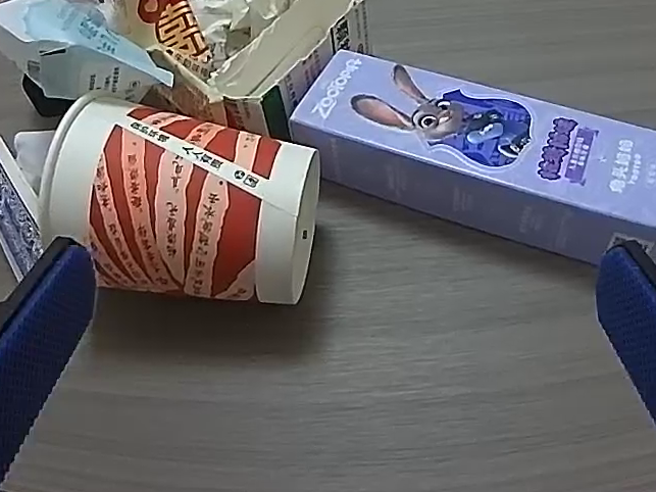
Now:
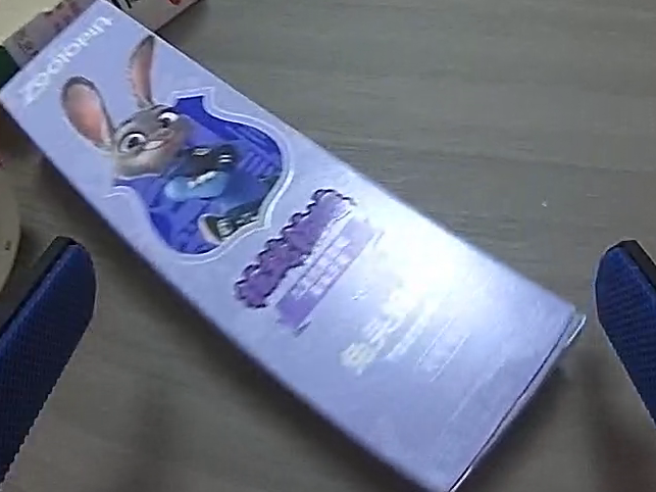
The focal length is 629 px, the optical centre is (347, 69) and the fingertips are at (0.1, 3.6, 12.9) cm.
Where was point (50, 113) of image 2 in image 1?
[349, 119]
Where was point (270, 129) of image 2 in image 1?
[510, 97]
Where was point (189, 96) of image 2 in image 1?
[450, 91]
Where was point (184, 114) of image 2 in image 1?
[453, 100]
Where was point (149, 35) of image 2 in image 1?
[396, 65]
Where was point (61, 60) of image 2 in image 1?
[336, 88]
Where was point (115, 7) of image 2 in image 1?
[354, 54]
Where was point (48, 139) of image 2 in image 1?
[358, 133]
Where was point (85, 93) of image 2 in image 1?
[371, 102]
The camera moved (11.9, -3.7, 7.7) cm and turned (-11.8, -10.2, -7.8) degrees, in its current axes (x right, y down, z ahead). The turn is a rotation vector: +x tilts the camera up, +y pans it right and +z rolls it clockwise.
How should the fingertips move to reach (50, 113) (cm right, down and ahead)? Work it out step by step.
Match in image 1: (349, 119)
Lens distortion: large, but it mostly cancels out here
Without the rotation = (349, 119) rotated by (11.8, 10.2, 7.8) degrees = (465, -4)
Shift in x = 465 - 50 = 415 px
Pixels from centre = 465 - 347 = 118 px
Depth = (focal length · move right - pixels from centre · move ahead) / shift = (629 · 11.9 - 118 · 7.7) / 415 = (7485.1 - 908.6) / 415 = 6576.5 / 415 = 15.8 cm
Right of the camera ≈ -8.1 cm
Down from the camera ≈ 1.2 cm
From the fingertips = (right, down, depth) - fingertips = (-8.1, 1.2, 15.8) - (0.1, 3.6, 12.9) = (-8.2, -2.4, 2.9) cm
If I closed now, would that point be between the fingertips? no
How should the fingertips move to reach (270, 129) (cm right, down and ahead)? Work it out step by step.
Match in image 1: (510, 97)
Lens distortion: small
Without the rotation = (510, 97) rotated by (11.8, 10.2, 7.8) degrees = (642, -4)
Shift in x = 642 - 270 = 372 px
Pixels from centre = 642 - 347 = 295 px
Depth = (focal length · move right - pixels from centre · move ahead) / shift = (629 · 11.9 - 295 · 7.7) / 372 = (7485.1 - 2271.5) / 372 = 5213.6 / 372 = 14.0 cm
Right of the camera = (x - centre x) · depth / focal length = (270 - 347) · 14.0 / 629 = -1.7 cm
Down from the camera = (y - centre y) · depth / focal length = (129 - 69) · 14.0 / 629 = 1.3 cm
From the fingertips = (right, down, depth) - fingertips = (-1.7, 1.3, 14.0) - (0.1, 3.6, 12.9) = (-1.8, -2.3, 1.1) cm
If I closed now, would that point be between the fingertips? no
